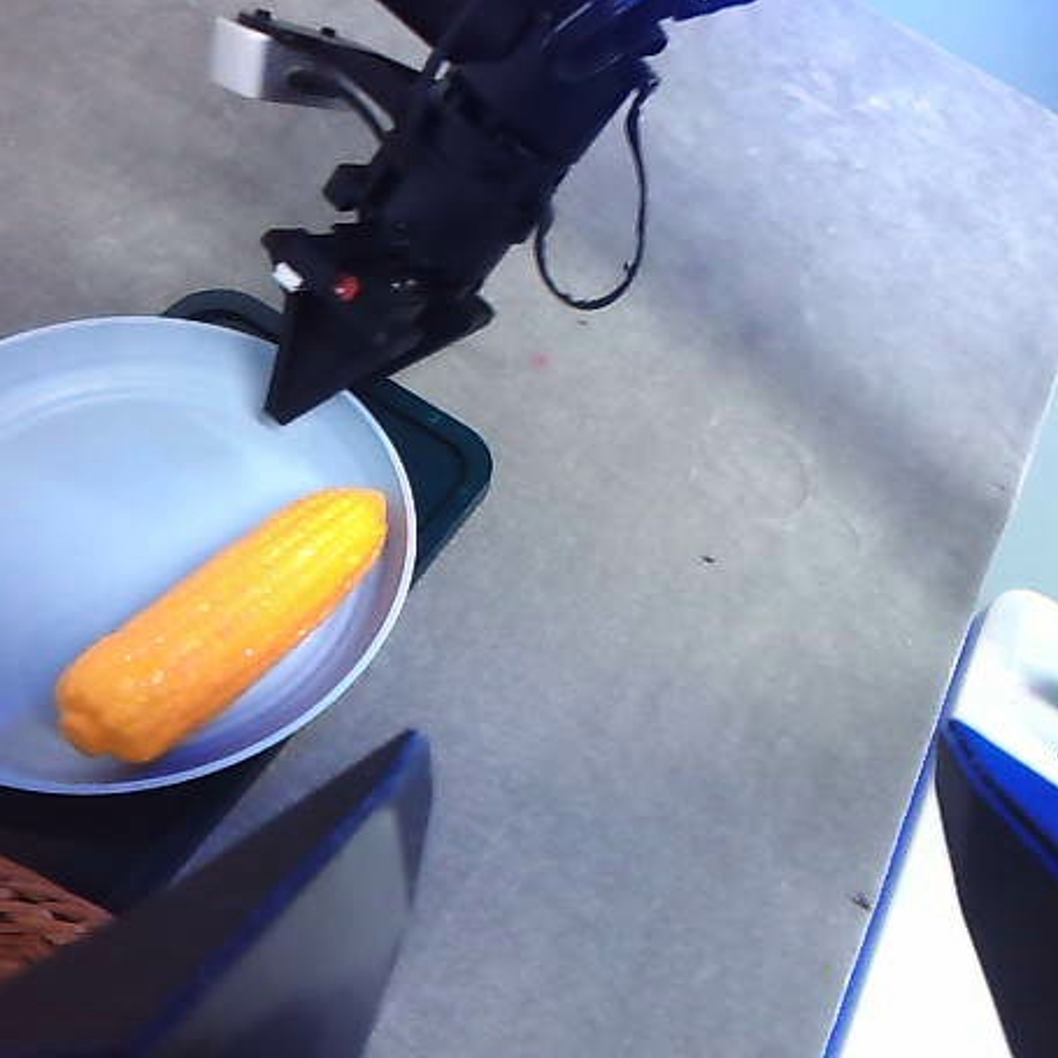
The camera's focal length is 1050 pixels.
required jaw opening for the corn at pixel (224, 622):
1.8 inches
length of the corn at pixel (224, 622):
5.4 inches
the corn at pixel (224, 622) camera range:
14.8 inches
